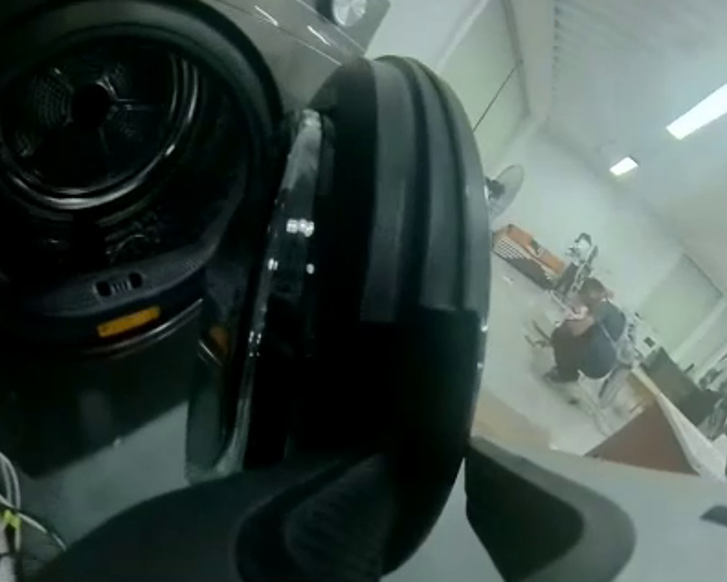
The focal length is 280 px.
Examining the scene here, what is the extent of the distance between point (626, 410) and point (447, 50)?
4.18 meters

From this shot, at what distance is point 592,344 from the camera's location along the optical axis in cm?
168.0

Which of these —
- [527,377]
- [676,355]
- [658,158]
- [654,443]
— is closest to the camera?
[654,443]

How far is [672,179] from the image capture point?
2366 mm

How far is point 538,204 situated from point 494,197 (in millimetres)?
2459

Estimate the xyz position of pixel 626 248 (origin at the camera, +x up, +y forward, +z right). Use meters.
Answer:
(0.947, 3.936, 5.171)

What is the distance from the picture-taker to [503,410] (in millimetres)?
1331

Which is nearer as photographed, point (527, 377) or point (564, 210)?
point (527, 377)

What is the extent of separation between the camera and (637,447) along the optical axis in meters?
0.62

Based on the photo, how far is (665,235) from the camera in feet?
11.02

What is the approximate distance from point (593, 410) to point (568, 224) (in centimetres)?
417.2

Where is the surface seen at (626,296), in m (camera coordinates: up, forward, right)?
(-0.054, 4.129, 5.425)

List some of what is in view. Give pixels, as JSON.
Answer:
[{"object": "washing machine", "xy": [105, 291]}]

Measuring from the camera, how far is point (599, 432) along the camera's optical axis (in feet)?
5.42

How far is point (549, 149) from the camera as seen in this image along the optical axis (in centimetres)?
434.5

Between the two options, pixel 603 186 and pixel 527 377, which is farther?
pixel 603 186

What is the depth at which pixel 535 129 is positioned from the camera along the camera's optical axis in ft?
14.39

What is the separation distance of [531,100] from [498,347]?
4.30 meters
